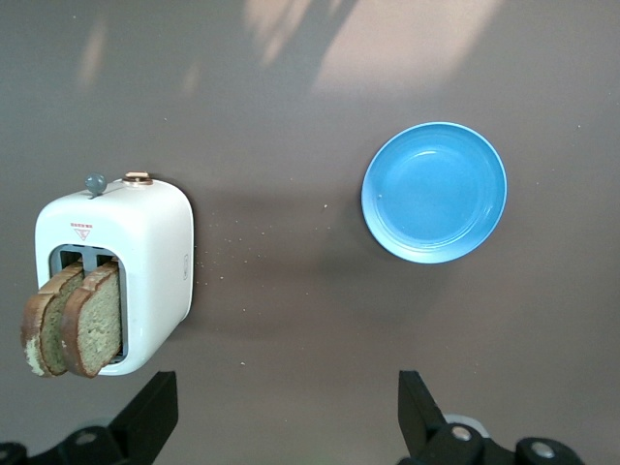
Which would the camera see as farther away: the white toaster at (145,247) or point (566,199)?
point (566,199)
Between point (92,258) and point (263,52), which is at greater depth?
point (263,52)
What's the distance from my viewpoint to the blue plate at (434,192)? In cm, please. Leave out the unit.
54
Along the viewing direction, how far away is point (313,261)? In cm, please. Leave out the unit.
58
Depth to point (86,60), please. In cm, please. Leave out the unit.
51
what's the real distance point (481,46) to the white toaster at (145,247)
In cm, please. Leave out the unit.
49
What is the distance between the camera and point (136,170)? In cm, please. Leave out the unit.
55
